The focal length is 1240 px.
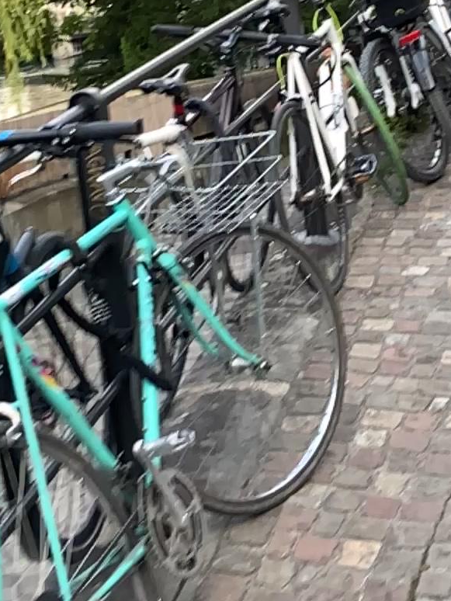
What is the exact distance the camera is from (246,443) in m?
3.21

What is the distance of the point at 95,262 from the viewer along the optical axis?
8.50ft

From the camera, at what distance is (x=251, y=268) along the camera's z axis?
3.03 m

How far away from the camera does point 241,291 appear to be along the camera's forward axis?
3123 millimetres

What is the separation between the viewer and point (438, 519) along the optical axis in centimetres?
281

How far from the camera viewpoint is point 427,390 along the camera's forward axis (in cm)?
344

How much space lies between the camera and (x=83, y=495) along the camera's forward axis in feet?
7.31

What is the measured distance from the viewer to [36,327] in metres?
2.34

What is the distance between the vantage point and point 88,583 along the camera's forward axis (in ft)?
7.10
